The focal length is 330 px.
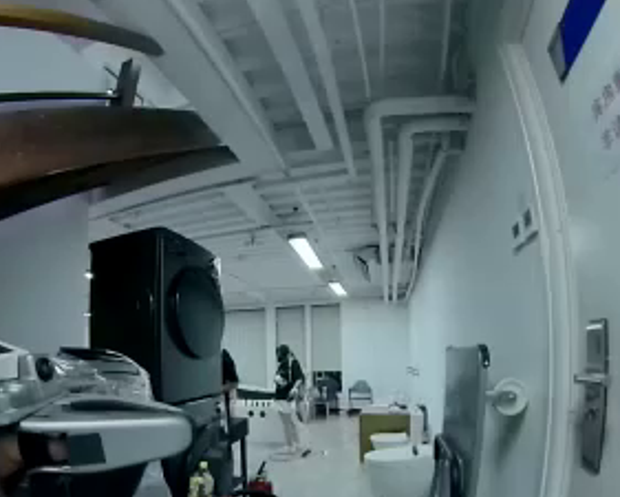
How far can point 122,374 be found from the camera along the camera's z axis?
928 millimetres

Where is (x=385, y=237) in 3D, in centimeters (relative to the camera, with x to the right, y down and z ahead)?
(71.1, -11.8, 324.4)

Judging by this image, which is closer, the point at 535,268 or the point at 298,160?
the point at 535,268

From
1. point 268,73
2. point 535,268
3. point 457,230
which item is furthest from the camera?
point 457,230

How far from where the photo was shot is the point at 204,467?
3.663 feet

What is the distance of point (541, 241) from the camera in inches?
35.02

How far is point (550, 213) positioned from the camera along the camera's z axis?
85.0cm

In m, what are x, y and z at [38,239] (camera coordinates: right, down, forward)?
(-2.001, -0.196, 2.135)

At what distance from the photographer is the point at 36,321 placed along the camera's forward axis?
1975 mm

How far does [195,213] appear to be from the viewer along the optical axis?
340.2cm

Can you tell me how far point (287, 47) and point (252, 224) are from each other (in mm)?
2329

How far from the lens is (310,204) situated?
3.350 m

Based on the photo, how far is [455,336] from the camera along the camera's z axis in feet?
7.233

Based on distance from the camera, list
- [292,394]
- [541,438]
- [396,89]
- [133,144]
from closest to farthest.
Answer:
[541,438]
[133,144]
[396,89]
[292,394]

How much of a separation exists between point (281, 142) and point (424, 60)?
3.343ft

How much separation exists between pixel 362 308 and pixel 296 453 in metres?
2.348

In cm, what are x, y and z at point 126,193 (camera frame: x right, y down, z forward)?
(-141.0, -49.5, 250.4)

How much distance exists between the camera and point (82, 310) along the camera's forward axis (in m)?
2.410

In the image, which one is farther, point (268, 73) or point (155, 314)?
point (268, 73)

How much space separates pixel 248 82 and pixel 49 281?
1976 millimetres

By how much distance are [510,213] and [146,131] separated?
147.6cm

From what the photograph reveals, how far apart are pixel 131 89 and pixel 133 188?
3.942 feet

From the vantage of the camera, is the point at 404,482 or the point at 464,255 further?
the point at 404,482
